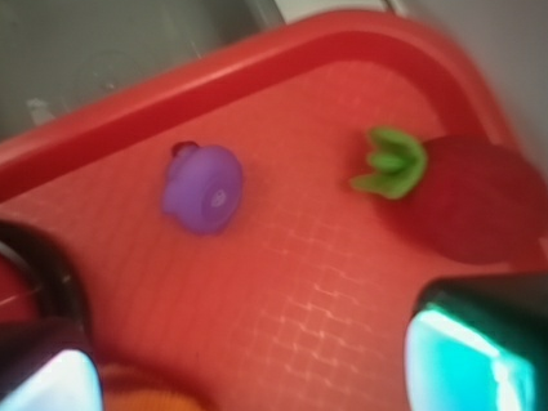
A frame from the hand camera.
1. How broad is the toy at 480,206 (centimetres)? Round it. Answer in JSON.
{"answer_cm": 4}
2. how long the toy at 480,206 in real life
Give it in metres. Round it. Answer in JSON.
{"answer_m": 0.06}
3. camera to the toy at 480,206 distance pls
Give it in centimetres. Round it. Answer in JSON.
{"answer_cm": 14}
